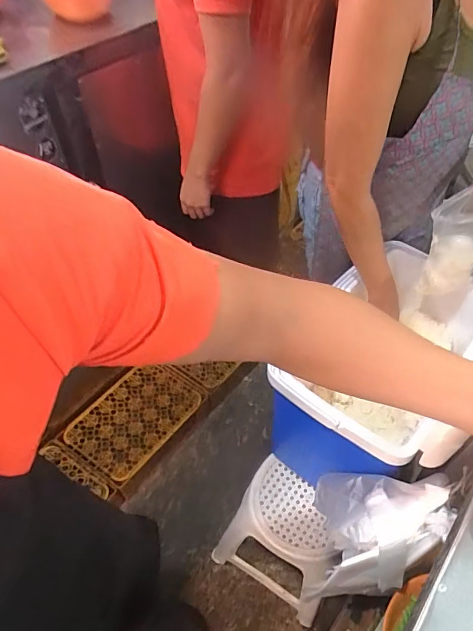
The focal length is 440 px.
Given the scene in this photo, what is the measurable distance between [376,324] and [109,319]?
0.218 meters

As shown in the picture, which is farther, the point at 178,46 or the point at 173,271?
the point at 178,46

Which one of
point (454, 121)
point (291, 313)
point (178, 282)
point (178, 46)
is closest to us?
point (178, 282)

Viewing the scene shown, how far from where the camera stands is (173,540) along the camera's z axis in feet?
4.173

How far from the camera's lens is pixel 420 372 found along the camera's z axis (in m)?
0.362

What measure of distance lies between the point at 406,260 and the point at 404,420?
0.354 metres

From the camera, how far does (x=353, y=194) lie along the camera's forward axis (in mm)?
728

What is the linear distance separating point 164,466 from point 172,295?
49.36 inches

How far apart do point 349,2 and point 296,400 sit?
1.712ft

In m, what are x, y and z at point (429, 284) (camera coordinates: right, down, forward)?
(0.389, -0.053, 0.845)

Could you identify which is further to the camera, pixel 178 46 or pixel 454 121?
pixel 178 46

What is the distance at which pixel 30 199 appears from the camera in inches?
9.10

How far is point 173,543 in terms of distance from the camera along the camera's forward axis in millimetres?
1266

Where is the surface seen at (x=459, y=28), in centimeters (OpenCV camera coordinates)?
(28.9, -35.1, 58.7)

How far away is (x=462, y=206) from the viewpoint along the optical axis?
2.485 feet

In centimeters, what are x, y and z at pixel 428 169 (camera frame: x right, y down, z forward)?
(33.3, -23.7, 75.6)

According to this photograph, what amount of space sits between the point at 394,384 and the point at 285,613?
3.489 ft

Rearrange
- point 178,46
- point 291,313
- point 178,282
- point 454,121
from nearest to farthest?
point 178,282
point 291,313
point 454,121
point 178,46

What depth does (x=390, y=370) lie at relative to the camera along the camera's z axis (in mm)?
365

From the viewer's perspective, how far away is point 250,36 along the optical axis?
2.682 feet

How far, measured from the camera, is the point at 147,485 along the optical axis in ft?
4.534

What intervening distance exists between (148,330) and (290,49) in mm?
667

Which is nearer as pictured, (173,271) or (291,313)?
(173,271)
